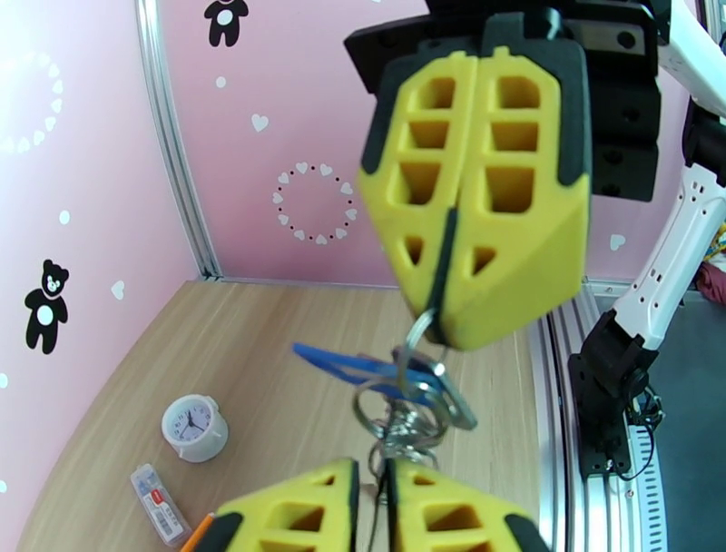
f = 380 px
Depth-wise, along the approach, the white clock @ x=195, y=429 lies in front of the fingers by 24 cm.
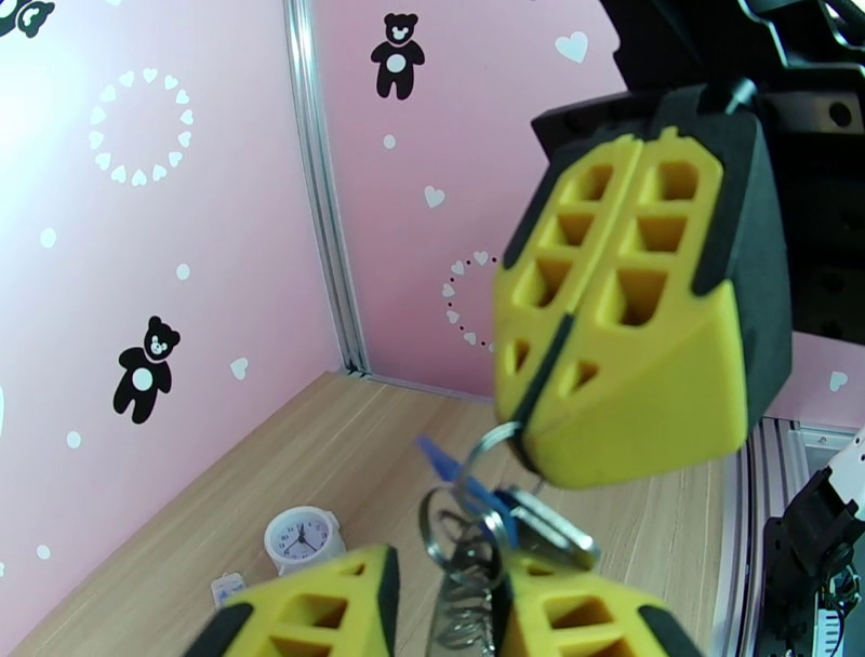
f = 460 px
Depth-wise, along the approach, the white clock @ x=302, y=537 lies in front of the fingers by 24 cm.
